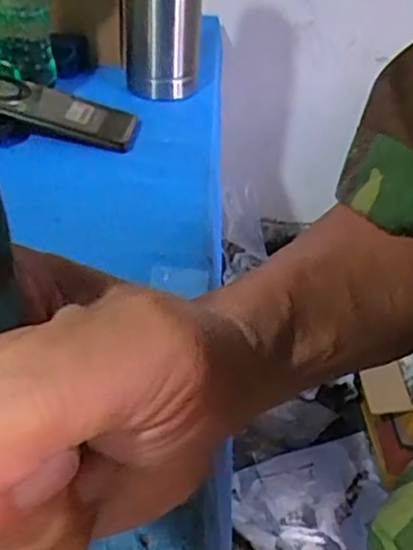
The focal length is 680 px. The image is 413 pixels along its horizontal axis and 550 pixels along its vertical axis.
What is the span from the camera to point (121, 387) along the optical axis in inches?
5.29

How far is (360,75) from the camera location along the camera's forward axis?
105.1 centimetres

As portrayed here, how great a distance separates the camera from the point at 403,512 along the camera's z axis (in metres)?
0.393

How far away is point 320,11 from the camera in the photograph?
3.290ft

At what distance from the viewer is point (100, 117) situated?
2.216ft

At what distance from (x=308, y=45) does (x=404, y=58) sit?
718 mm

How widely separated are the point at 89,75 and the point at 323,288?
22.57 inches

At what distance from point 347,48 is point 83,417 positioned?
3.267ft

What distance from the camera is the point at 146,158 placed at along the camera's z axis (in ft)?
2.094

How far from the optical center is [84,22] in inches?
30.93

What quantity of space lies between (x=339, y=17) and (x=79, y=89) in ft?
1.510

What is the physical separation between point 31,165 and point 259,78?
0.523 metres

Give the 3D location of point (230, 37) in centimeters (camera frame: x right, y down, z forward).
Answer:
(3.5, -33.0, 98.8)

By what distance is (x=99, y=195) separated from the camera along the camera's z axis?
580 millimetres

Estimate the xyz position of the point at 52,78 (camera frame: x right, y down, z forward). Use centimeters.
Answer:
(-15.9, -20.1, 72.4)

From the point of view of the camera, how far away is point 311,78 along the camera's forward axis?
105.1 cm

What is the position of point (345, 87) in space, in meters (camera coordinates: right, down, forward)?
(0.214, -0.284, 1.070)

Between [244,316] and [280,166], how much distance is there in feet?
3.065
